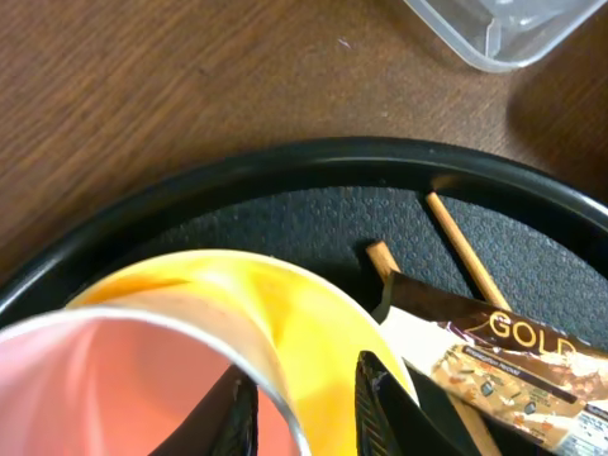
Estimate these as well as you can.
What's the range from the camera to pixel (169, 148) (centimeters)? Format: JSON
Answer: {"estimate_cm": 16}
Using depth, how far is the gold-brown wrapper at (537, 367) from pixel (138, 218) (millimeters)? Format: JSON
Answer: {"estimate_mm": 143}
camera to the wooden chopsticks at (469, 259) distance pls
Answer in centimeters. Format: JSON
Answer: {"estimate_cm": 16}
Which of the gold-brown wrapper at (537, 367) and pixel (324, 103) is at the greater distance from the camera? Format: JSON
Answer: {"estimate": "pixel (324, 103)"}
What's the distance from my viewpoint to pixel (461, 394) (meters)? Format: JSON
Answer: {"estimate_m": 0.13}
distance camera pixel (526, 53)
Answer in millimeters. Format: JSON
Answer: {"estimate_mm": 160}
